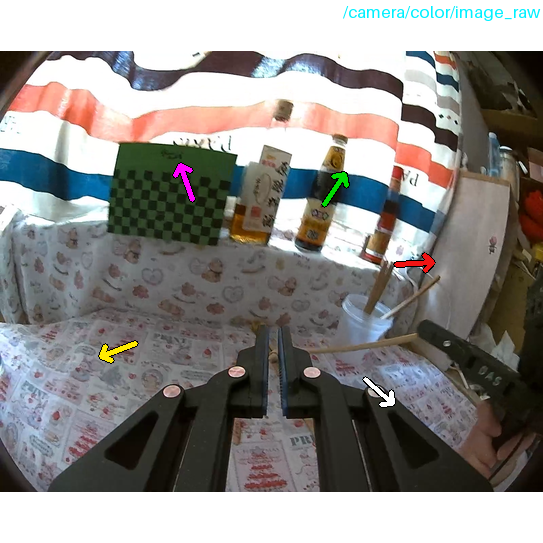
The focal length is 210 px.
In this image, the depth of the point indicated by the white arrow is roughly 51 millimeters.
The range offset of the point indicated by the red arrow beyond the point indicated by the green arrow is 80 millimeters.
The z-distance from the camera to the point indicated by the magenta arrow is 220 millimeters.
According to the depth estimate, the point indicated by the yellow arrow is 195 millimeters from the camera.
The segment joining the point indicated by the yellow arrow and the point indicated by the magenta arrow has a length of 272 millimeters.
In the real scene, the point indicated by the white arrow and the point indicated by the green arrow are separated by 399 millimeters, point to point.
